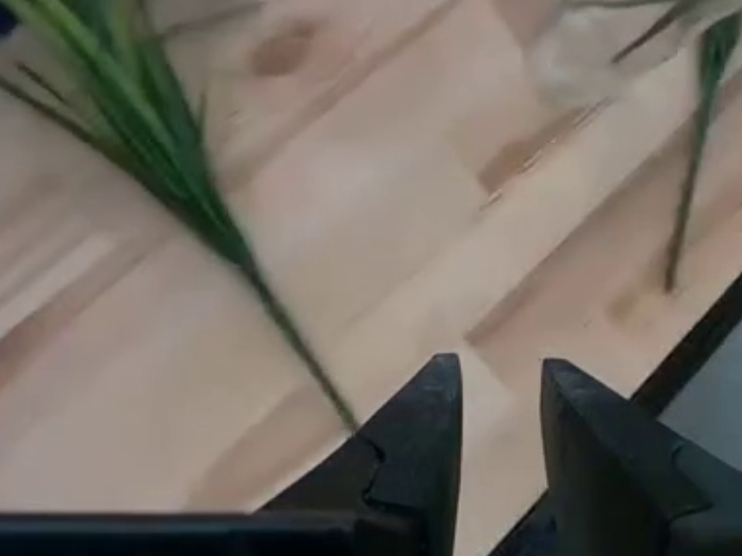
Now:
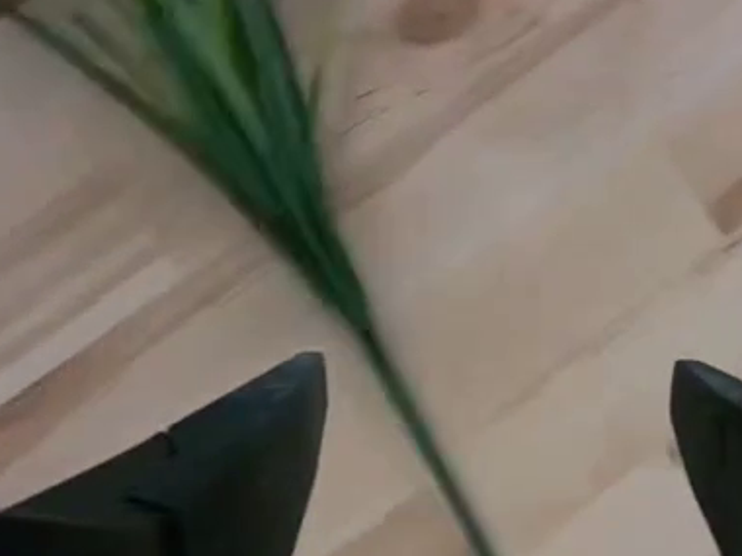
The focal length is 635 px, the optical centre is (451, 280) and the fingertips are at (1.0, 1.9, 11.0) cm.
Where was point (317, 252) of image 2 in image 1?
[215, 221]
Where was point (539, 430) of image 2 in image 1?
[379, 332]
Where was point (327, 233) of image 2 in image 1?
[220, 208]
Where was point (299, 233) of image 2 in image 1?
[202, 209]
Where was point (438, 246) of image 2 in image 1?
[296, 214]
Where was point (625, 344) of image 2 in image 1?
[430, 271]
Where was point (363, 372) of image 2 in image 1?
[255, 303]
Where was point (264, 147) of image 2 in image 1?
[172, 151]
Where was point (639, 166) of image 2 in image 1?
[428, 152]
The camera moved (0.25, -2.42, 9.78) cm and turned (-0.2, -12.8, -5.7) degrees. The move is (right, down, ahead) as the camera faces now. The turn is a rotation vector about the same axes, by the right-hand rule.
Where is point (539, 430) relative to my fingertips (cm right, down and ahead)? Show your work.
Same point in image 1: (379, 332)
Lens distortion: small
With the camera's turn undone = (379, 332) rotated by (0.2, 12.8, 5.7) degrees = (517, 329)
Parallax in y = 329 − 430 = -101 px
Pixels from centre = 329 − 280 = 49 px
Depth = (focal length × move down − pixels from centre × move ahead) / parallax = (635 × (-2.42) − 49 × 9.78) / (-101) = (-1536.7 − 479.22) / (-101) = -2015.92 / (-101) = 20.0 cm
Right of the camera = (x − centre x) × depth / focal length = (539 − 451) × 20.0 / 635 = 2.8 cm
Down from the camera = (y − centre y) × depth / focal length = (430 − 280) × 20.0 / 635 = 4.7 cm
Offset = (right, down, depth) − fingertips = (2.8, 4.7, 20.0) − (1.0, 1.9, 11.0) = (1.8, 2.8, 9.0) cm
Between the fingers? no
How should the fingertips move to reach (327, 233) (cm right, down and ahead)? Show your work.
Same point in image 1: (220, 208)
Lens distortion: small
With the camera's turn undone = (220, 208) rotated by (0.2, 12.8, 5.7) degrees = (378, 195)
Parallax in x = 378 − 327 = 51 px
Pixels from centre = 378 − 451 = -73 px
Depth = (focal length × move right − pixels from centre × move ahead) / parallax = (635 × 0.25 − (-73) × 9.78) / 51 = (158.75 − (-713.94)) / 51 = 872.69 / 51 = 17.1 cm
Right of the camera = (x − centre x) × depth / focal length = (327 − 451) × 17.1 / 635 = -3.3 cm
Down from the camera = (y − centre y) × depth / focal length = (233 − 280) × 17.1 / 635 = -1.3 cm
Offset = (right, down, depth) − fingertips = (-3.3, -1.3, 17.1) − (1.0, 1.9, 11.0) = (-4.3, -3.2, 6.1) cm
Between the fingers? no
